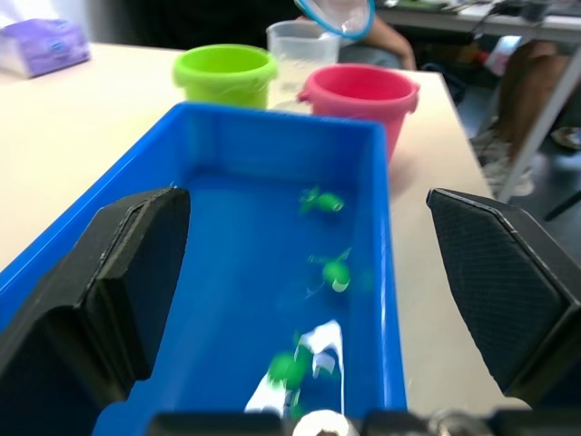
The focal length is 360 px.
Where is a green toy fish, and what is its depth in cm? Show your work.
Pixel: (328, 202)
Edges: (300, 199), (340, 199)
Span in pixels = 340 - 300 = 40 px
Actual span ≈ 3.7 cm
Depth = focal length * actual span / span in pixels = 360 * 3.7 / 40 = 33.3 cm
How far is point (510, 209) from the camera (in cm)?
7.2
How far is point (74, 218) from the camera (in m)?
0.21
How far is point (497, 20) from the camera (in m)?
1.01
